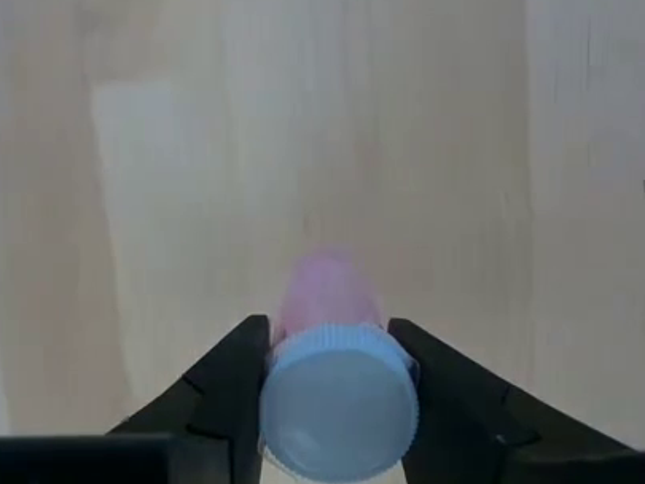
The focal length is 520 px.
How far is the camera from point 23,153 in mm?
172

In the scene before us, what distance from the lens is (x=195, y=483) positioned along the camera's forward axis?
44mm

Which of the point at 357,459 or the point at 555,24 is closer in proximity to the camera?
the point at 357,459

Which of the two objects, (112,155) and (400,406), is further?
(112,155)

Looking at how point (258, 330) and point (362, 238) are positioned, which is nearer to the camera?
point (258, 330)

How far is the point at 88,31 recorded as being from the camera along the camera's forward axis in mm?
166

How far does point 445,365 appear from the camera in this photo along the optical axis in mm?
82

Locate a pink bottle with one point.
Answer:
[333, 288]

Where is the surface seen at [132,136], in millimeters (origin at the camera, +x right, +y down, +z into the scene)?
(-64, -36, 170)

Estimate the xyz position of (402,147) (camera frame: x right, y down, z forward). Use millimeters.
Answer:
(25, -30, 168)

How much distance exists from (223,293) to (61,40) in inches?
3.96

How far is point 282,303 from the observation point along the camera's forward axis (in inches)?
6.65

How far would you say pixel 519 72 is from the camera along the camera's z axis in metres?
0.164

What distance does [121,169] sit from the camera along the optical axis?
171 millimetres

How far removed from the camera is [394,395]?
0.079 m

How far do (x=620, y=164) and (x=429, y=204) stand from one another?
5.9 cm

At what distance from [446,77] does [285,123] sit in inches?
2.06

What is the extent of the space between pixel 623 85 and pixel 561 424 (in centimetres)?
13.6
